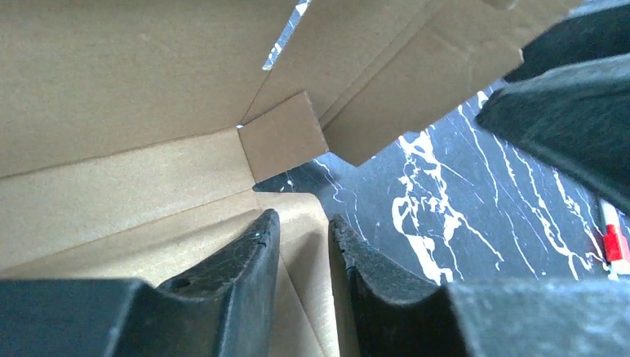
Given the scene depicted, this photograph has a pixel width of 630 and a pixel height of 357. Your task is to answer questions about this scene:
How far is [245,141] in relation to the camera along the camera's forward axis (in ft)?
0.51

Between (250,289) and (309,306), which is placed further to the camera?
(309,306)

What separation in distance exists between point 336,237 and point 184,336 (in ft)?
0.24

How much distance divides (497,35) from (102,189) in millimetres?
136

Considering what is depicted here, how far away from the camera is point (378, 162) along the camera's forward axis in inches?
7.87

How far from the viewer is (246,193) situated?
0.15 meters

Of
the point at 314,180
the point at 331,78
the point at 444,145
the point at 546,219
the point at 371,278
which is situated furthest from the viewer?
the point at 546,219

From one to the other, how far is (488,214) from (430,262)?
7.0cm

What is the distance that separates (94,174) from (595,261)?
350 mm

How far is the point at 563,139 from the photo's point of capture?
0.09 m

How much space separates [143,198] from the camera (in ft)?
0.42

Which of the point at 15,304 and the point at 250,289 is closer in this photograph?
the point at 15,304

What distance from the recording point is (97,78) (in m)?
0.08

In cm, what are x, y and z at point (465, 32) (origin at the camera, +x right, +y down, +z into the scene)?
(4.4, -4.3, 10.3)

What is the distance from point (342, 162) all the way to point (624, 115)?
0.397 ft

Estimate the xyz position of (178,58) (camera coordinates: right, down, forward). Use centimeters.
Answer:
(-3.5, -3.1, 8.9)

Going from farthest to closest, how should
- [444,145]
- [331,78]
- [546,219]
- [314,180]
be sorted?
[546,219] → [444,145] → [314,180] → [331,78]

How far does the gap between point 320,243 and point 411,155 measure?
0.09m

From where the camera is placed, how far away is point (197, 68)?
9.7cm

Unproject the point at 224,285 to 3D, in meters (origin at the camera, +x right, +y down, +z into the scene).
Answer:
(-0.019, 0.023, 0.075)

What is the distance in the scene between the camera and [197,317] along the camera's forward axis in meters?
0.04

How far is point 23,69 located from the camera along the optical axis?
0.07m
